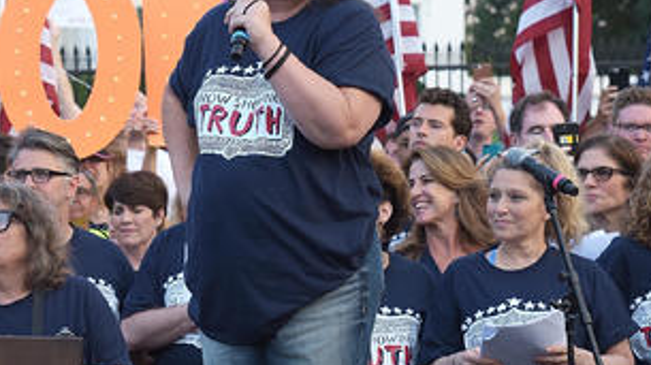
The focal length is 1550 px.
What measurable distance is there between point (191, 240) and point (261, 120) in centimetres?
38

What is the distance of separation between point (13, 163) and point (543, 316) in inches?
95.9

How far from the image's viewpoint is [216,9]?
4406 millimetres

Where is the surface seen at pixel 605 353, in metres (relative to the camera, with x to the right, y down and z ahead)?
(1.09, 0.67, 6.15)

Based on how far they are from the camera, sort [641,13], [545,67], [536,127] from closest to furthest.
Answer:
[536,127] → [545,67] → [641,13]

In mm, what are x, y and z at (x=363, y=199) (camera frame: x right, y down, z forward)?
(104, 46, 4228)

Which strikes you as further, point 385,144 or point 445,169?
point 385,144

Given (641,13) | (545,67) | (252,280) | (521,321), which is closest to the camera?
(252,280)

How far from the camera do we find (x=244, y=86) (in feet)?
13.6

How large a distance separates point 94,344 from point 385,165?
5.47ft

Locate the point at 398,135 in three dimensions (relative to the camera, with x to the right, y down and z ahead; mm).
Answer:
(446, -290, 9626)

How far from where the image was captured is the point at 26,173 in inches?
263

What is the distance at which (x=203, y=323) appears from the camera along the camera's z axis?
4134 mm

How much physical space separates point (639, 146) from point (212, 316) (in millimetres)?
4760

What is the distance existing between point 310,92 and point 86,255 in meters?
2.90

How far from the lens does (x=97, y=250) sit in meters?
6.62

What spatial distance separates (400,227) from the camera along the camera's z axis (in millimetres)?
6839

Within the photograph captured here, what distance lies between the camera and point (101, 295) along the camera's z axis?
5.82 meters

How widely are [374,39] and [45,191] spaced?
282 cm

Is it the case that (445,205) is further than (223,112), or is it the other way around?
(445,205)

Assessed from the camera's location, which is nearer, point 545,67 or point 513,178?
point 513,178

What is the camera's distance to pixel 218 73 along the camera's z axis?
4232mm

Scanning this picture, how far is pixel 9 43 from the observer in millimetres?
9017
